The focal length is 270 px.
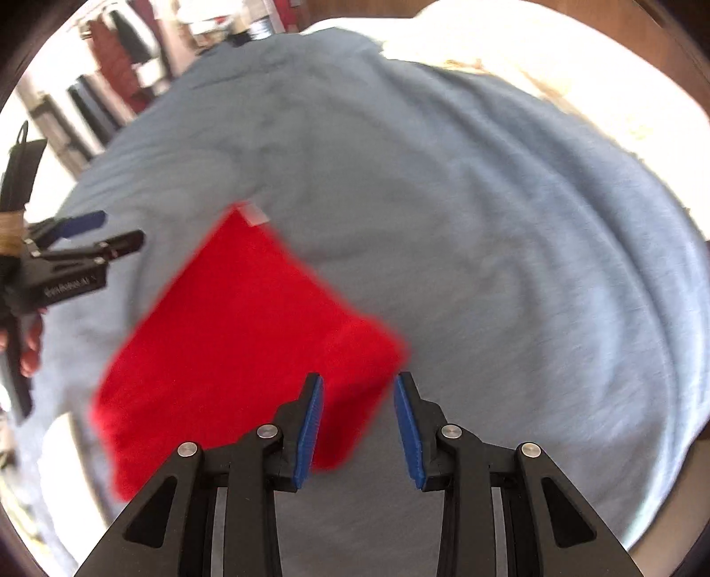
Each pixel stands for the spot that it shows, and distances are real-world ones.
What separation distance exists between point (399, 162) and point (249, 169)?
0.183m

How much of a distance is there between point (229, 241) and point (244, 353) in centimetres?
11.0

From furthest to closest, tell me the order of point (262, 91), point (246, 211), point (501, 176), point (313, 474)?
point (262, 91), point (246, 211), point (501, 176), point (313, 474)

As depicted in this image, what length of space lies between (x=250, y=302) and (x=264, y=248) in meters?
0.051

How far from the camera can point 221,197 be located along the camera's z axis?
0.277 meters

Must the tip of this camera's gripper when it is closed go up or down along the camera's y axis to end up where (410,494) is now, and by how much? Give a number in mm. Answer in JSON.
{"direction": "down", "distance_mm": 78}

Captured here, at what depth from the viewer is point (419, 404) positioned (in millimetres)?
92

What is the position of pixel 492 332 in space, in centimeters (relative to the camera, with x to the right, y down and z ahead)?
(8.9, 1.9, 16.6)

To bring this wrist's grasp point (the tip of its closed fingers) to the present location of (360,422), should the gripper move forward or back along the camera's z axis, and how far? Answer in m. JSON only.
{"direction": "forward", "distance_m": 0.025}

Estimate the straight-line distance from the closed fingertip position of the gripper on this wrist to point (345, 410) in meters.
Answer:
0.040

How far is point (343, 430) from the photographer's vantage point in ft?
0.503

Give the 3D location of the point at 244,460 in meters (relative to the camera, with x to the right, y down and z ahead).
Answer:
(-0.031, 0.043, 0.061)

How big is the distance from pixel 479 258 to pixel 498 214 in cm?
4.8

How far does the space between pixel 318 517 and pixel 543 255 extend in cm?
24.2

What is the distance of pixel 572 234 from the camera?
6.64 inches

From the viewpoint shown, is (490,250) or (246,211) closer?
(490,250)

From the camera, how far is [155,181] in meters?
0.339

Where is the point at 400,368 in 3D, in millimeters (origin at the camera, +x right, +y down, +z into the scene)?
(27, 40, 167)

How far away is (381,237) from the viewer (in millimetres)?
212

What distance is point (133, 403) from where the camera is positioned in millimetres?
177

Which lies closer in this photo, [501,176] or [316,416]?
[316,416]

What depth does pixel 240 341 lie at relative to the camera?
7.60 inches

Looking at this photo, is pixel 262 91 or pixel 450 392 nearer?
pixel 450 392

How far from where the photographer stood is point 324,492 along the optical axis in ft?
0.459

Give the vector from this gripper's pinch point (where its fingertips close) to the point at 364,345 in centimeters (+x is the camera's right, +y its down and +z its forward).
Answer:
(0.3, -1.0, 4.2)

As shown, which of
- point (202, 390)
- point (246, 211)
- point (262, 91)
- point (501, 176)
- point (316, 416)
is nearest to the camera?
point (316, 416)

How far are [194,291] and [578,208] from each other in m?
0.353
